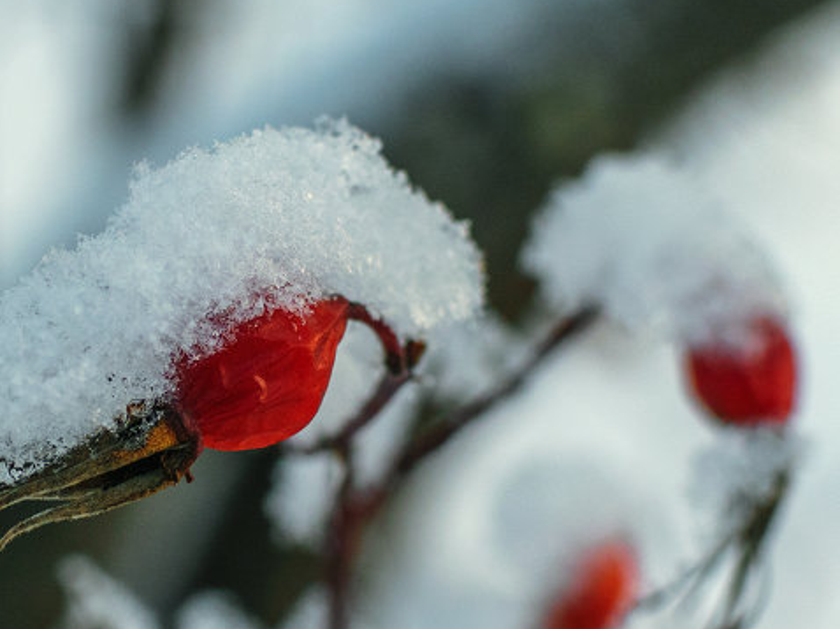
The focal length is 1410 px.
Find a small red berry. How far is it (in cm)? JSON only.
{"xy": [262, 376], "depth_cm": 9.7}
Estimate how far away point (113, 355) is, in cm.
9.0
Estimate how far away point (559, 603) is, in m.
0.164
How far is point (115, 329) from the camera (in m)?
0.089
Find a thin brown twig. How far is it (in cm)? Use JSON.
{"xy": [492, 394], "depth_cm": 12.4}
